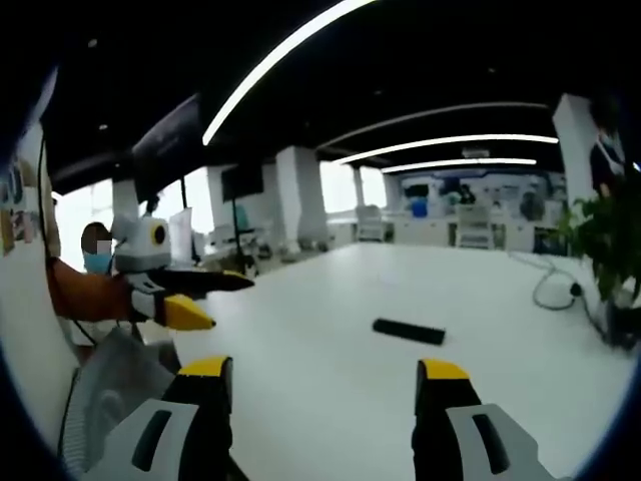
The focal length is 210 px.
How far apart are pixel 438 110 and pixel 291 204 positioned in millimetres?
3627

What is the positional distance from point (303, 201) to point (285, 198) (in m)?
0.457

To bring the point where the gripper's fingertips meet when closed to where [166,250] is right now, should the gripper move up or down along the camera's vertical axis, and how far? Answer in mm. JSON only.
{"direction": "up", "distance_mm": 64}

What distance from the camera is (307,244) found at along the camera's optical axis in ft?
8.533

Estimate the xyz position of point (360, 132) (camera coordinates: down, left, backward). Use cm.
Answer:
(-270.1, -83.1, -400.1)

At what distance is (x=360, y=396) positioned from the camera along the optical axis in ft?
0.804

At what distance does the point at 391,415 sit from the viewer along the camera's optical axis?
0.201m

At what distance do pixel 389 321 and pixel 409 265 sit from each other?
0.453 meters

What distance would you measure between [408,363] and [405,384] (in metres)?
0.048

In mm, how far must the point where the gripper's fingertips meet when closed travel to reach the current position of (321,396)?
191

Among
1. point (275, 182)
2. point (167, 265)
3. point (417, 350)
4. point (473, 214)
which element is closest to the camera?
point (167, 265)

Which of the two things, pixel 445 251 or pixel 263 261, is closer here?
pixel 445 251

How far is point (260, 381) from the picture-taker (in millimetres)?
290

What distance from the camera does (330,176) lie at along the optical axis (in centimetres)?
481.8

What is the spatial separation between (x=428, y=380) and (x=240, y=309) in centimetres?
58.0

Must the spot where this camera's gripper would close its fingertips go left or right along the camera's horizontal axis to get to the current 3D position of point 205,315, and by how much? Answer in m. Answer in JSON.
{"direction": "left", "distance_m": 0.102}

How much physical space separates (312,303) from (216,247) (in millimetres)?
2189

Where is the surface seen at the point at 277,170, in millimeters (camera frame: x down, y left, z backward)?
(-1946, 993, -4454)

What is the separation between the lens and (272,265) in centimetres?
250.4

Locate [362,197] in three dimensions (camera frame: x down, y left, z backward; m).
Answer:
(-1.483, -1.012, -5.134)

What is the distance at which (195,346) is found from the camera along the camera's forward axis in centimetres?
38.5

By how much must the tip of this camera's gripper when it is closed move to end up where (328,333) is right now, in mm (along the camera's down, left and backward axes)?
(103, -1, -292)

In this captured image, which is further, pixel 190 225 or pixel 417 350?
pixel 190 225

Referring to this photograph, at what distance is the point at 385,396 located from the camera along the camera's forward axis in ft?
0.774

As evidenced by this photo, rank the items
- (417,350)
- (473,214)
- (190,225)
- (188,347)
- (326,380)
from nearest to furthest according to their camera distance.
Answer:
(326,380)
(417,350)
(188,347)
(190,225)
(473,214)

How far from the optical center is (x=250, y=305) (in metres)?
0.599

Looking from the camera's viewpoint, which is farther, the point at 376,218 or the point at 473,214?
the point at 376,218
